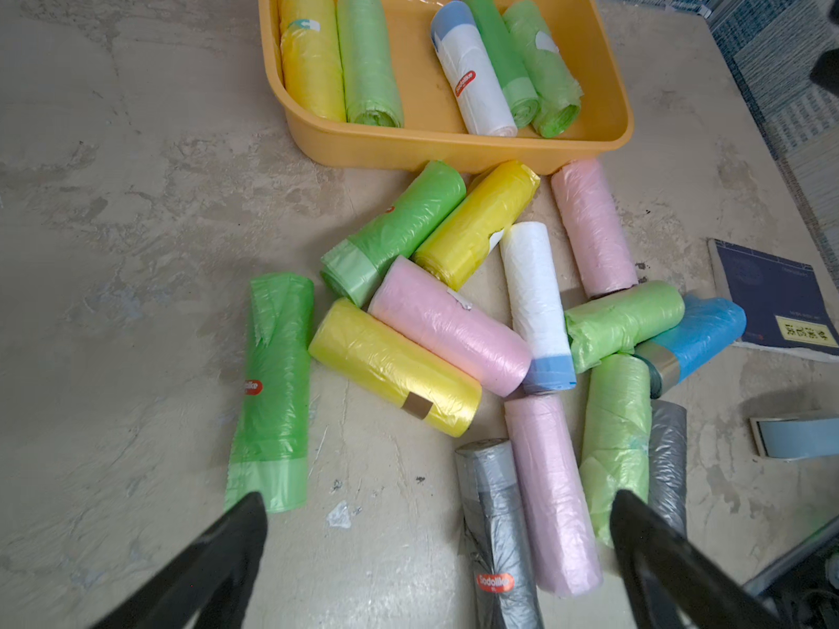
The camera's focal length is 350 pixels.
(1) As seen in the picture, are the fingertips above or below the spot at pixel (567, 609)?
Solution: The fingertips appear above the spot at pixel (567, 609) in the picture.
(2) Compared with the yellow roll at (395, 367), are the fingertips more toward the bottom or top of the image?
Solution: The fingertips are nearer the bottom of the image than the yellow roll at (395, 367).
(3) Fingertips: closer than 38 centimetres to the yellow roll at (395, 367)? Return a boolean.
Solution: true
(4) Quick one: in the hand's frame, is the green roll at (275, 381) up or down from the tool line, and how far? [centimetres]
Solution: Go 5.5 centimetres down.
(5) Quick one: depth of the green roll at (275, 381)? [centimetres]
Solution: Approximately 22.6 centimetres.
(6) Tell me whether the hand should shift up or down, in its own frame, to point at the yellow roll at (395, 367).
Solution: It's down in the gripper's frame.
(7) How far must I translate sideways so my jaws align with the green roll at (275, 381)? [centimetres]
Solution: About 10.6 centimetres left, I think.
